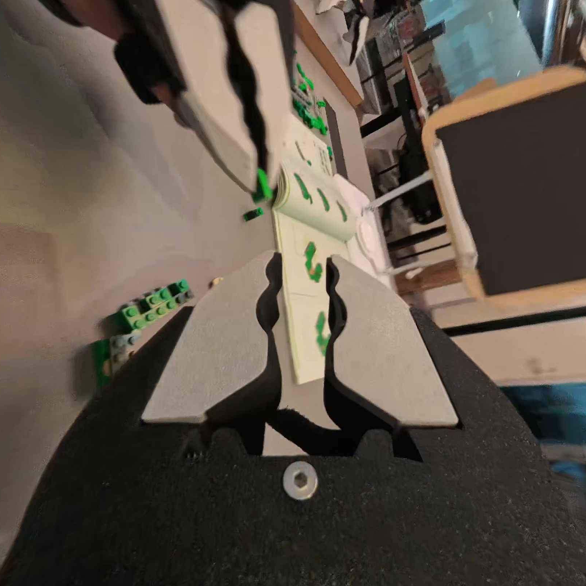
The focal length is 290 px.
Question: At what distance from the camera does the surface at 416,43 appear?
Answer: 287 centimetres

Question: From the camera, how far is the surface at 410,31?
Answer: 419 centimetres

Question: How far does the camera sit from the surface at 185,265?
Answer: 23 centimetres

